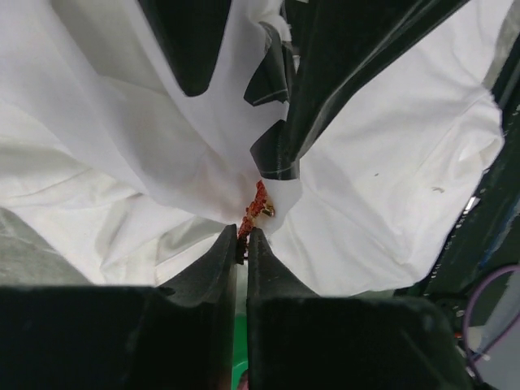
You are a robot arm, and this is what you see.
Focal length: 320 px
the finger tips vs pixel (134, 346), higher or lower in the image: Higher.
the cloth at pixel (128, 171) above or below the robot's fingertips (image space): Above.
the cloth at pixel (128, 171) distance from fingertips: 9.7 cm.
